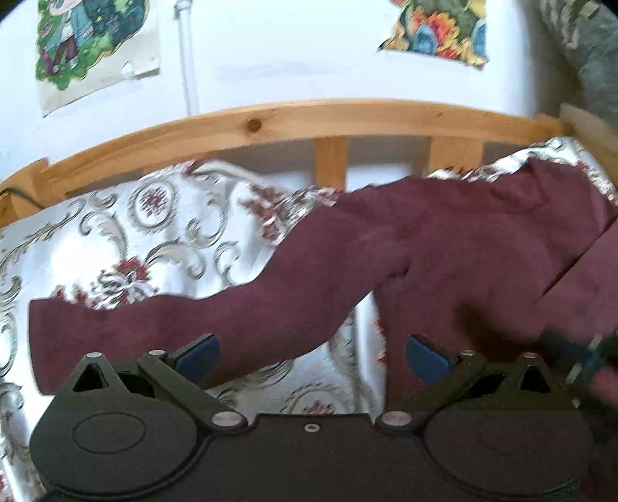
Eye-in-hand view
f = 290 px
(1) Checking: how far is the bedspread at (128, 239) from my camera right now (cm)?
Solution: 27.8 centimetres
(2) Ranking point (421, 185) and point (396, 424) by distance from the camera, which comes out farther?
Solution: Point (421, 185)
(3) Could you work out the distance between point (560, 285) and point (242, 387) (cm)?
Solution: 37.3 centimetres
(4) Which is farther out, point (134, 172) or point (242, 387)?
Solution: Point (134, 172)
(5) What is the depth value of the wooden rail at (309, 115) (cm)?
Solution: 35.8 centimetres
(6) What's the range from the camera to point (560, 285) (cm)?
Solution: 25.4 centimetres
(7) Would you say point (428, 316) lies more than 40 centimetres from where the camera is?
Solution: No
